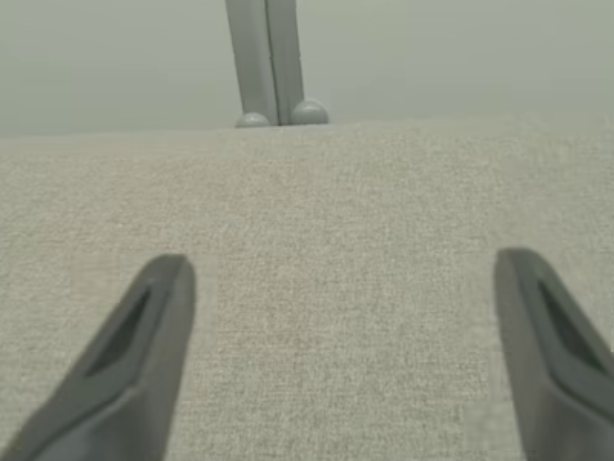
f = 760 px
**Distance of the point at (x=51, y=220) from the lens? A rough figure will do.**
0.38 meters.

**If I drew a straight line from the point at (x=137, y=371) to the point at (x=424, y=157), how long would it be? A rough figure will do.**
0.35 meters.

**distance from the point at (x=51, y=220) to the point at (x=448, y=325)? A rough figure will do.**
0.20 meters.

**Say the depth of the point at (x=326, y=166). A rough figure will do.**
0.41 meters.

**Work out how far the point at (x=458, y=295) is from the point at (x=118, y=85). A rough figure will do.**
0.56 meters.

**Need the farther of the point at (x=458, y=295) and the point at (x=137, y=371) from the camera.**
The point at (x=458, y=295).

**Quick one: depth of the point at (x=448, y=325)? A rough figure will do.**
0.29 meters.

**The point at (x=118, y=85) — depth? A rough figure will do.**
0.77 meters.

